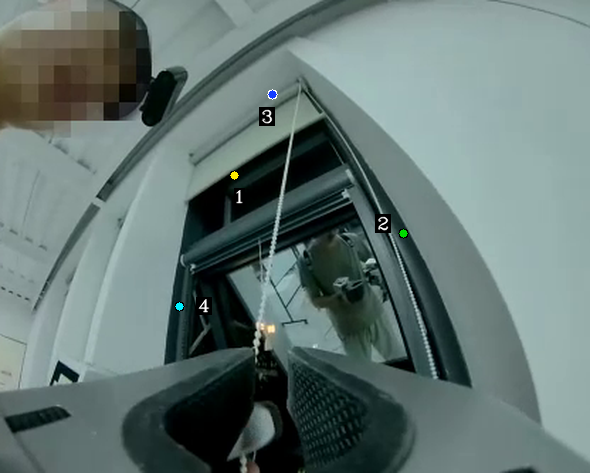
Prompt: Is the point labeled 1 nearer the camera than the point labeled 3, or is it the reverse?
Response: the point labeled 3

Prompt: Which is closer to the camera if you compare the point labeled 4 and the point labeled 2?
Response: the point labeled 2

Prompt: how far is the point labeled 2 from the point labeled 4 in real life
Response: 78.7 centimeters

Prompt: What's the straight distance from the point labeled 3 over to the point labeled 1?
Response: 55.6 centimeters

